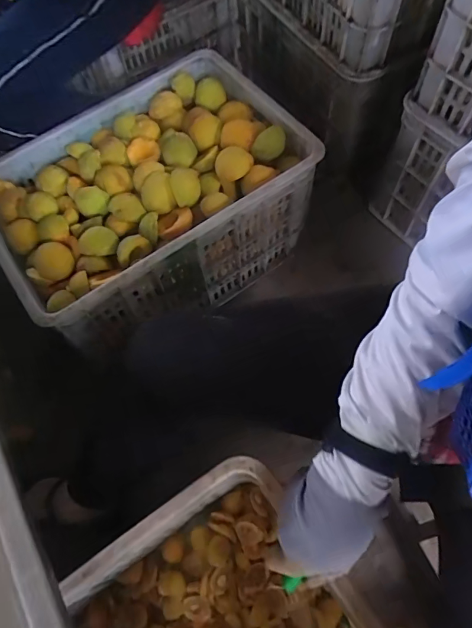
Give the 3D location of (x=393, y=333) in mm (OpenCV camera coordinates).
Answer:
(126, 16, 349)

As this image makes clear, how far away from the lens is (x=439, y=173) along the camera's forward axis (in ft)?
2.396

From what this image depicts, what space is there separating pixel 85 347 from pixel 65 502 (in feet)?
0.763

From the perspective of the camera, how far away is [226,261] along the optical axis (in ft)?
2.506

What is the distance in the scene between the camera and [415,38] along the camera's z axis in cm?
70.7

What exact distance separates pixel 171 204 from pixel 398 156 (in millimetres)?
456

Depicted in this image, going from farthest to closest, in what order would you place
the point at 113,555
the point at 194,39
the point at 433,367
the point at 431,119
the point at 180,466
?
the point at 194,39
the point at 431,119
the point at 180,466
the point at 113,555
the point at 433,367

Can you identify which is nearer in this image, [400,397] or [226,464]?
[400,397]

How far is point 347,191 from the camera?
91.8cm

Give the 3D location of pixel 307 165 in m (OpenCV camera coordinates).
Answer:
(0.111, -0.231, 0.671)

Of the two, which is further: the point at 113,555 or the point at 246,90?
the point at 246,90

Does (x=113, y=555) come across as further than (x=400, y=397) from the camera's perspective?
Yes

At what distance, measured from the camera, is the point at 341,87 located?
829 mm

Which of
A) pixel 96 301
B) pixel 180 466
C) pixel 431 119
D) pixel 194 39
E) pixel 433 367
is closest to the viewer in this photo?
pixel 433 367

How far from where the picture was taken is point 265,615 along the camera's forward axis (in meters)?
0.516

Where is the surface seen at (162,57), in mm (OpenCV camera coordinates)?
(-146, -510, 844)

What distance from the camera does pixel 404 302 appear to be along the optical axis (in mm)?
333

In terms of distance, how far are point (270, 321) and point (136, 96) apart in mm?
509

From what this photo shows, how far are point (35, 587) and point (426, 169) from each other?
2.584ft

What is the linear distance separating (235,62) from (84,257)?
602mm

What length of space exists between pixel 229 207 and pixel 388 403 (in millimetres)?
404

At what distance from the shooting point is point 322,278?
2.977ft

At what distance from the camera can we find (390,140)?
0.882 metres
